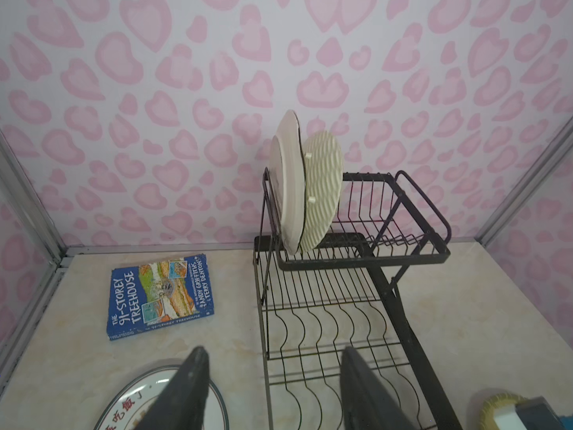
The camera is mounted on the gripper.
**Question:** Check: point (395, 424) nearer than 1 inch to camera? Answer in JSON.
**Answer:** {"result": false}

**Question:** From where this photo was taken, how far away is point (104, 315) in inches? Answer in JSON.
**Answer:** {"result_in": 20.2}

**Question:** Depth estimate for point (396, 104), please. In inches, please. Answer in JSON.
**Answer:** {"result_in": 21.7}

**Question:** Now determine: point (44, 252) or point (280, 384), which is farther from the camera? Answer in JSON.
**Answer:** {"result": "point (44, 252)"}

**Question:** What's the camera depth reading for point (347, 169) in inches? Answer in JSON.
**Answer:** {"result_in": 24.8}

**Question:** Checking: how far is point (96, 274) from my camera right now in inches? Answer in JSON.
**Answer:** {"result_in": 22.5}

